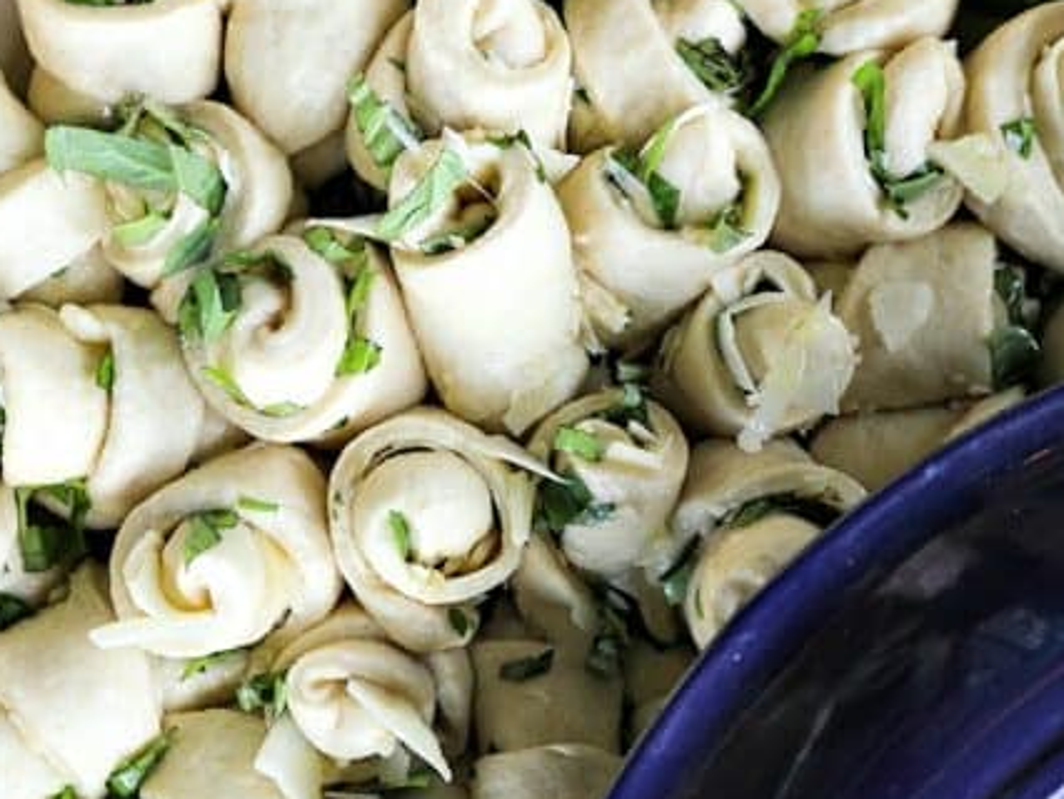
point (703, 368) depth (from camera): 28.2in
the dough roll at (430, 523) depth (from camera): 27.3in
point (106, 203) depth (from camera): 27.9in
